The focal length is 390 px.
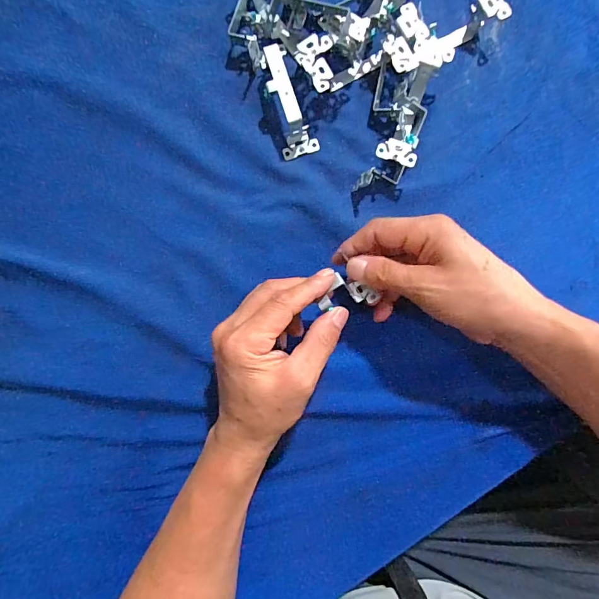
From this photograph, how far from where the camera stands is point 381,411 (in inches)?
13.44

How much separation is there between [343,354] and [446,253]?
127 millimetres

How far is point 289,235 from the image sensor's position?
348 mm

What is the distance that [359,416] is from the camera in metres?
0.343

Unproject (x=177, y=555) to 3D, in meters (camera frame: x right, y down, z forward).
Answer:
(-0.086, 0.181, 0.275)

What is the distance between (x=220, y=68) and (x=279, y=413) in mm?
310

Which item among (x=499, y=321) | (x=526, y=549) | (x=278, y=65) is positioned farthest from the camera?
(x=526, y=549)

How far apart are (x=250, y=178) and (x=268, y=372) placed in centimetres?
18.6

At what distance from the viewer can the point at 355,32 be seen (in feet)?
1.078

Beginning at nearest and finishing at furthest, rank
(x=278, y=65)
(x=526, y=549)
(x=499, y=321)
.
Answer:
1. (x=499, y=321)
2. (x=278, y=65)
3. (x=526, y=549)

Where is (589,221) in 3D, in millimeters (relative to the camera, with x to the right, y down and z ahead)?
(254, -68, 342)

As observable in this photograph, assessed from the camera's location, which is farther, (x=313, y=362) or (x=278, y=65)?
(x=278, y=65)

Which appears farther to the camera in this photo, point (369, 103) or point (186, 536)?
point (369, 103)

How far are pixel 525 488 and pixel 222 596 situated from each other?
0.964 feet

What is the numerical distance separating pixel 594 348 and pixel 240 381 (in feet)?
0.764

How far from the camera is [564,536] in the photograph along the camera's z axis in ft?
1.172

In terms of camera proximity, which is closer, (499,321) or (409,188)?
(499,321)

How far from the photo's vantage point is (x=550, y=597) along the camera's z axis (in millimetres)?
358

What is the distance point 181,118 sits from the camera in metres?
0.359

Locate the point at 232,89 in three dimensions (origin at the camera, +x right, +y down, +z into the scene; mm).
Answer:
(-61, -192, 357)

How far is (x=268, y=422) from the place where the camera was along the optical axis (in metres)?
0.268

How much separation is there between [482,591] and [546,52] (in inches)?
20.02

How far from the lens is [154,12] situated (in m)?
0.362
